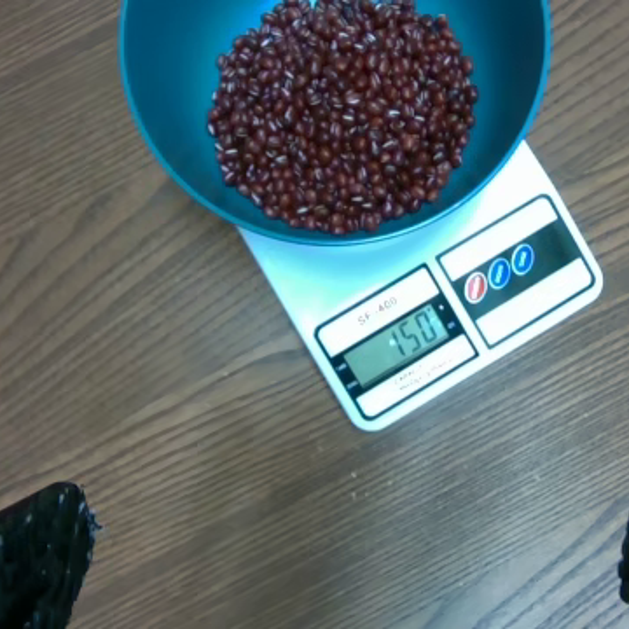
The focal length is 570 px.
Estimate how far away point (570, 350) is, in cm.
31.0
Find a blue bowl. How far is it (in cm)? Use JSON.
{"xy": [177, 34], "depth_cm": 24.7}
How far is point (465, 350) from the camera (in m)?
0.293
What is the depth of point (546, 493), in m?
0.303
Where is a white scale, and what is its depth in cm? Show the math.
Pixel: (418, 304)
Endpoints: (302, 336), (555, 190)
Apparent size = √((555 - 302)² + (336 - 190)²) = 292 px
True size ≈ 15.1 cm
Depth = focal length · true size / apparent size = 570 · 15.1 / 292 = 29.5 cm
